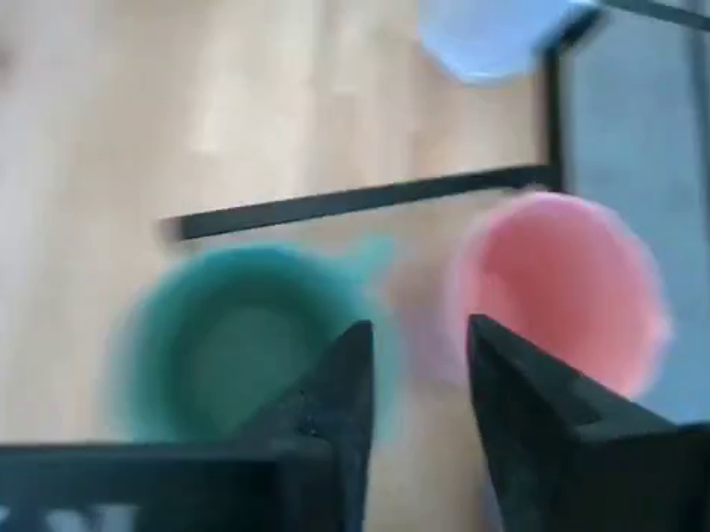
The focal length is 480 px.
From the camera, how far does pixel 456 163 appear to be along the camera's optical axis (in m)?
0.459

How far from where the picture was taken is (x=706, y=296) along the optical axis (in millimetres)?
1685

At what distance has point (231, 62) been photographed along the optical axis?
0.430 meters

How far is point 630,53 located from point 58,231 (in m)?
2.085

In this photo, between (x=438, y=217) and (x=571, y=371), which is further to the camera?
(x=438, y=217)

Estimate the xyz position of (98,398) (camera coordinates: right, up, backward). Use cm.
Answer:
(-18.8, -9.7, -35.5)

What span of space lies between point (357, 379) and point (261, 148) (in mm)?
374

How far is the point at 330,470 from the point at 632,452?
0.032 metres

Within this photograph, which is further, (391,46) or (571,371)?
(391,46)

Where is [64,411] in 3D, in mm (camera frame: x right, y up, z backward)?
(-209, -105, -349)

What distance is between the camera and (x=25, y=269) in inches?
14.22

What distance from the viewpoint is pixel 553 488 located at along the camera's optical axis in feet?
0.211

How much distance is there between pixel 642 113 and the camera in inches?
69.41

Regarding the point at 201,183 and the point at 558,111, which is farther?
the point at 558,111

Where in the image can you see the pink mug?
[558, 281]

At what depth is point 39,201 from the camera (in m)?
0.372

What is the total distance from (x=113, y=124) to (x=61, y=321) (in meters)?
0.162

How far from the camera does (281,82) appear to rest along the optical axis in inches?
17.18
